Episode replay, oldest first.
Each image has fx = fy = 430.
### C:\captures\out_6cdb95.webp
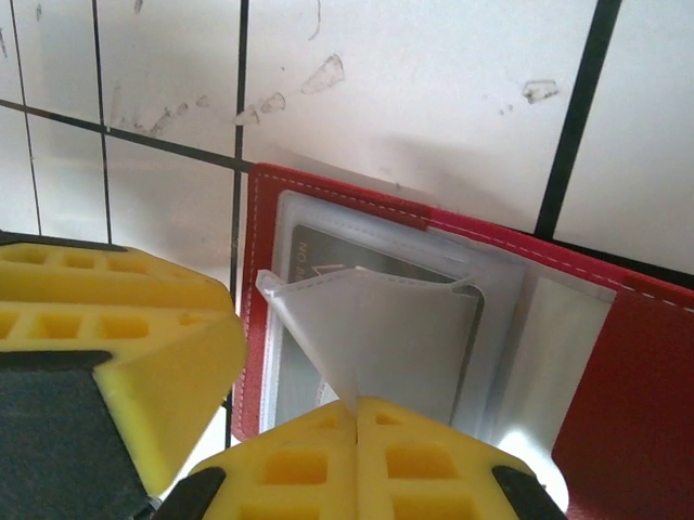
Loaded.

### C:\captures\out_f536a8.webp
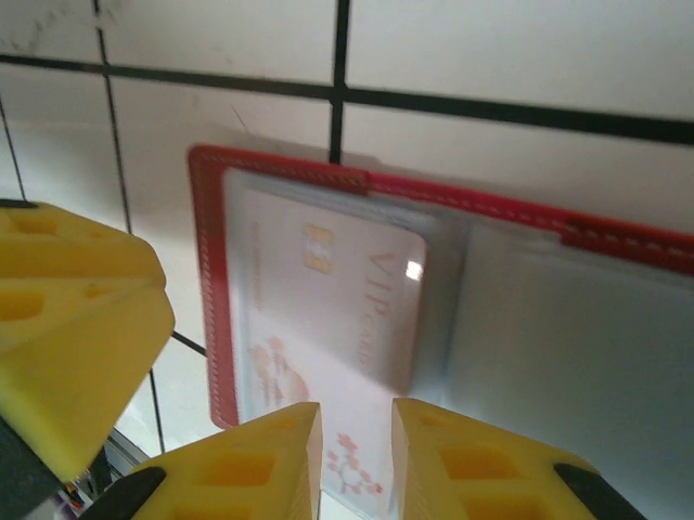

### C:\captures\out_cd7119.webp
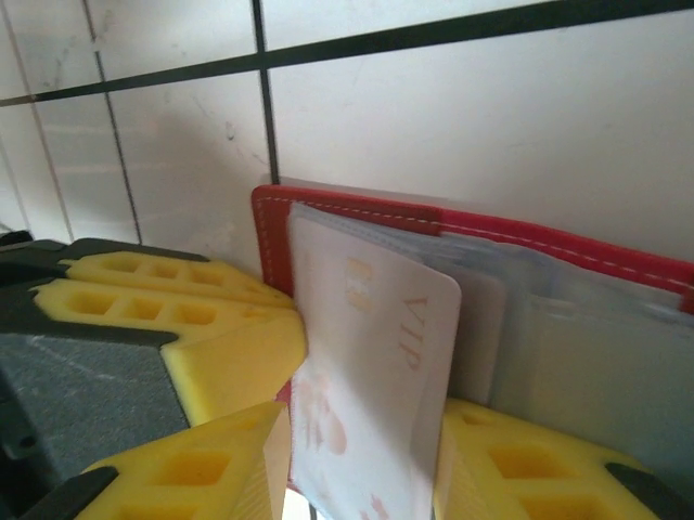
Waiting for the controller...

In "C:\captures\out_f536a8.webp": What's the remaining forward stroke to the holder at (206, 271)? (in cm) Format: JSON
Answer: {"value_cm": 5.8}
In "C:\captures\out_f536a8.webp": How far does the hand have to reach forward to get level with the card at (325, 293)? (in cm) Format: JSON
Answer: {"value_cm": 2.5}
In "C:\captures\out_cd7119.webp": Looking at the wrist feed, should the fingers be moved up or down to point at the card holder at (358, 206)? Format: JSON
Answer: {"value": "up"}
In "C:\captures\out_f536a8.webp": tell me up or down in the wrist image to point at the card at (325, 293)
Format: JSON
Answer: {"value": "up"}
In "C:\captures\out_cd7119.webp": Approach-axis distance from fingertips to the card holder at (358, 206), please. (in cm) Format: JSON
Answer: {"value_cm": 2.6}
